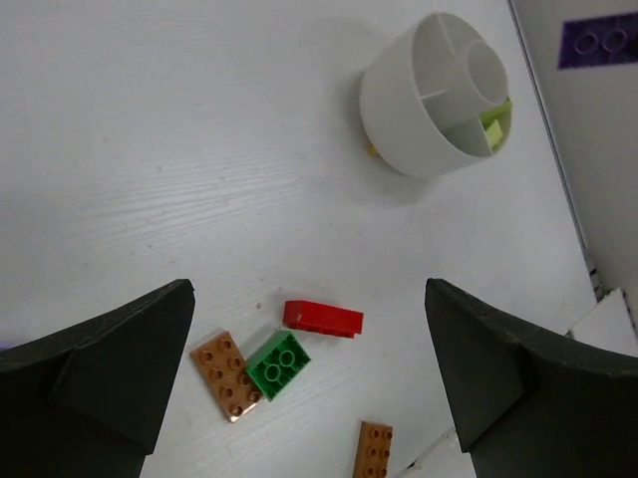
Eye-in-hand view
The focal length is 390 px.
What's the distance from the claw tips to the tiny green plastic brick seen at (280, 358)? Round it. Answer in a sentence.

It measures 18 centimetres.

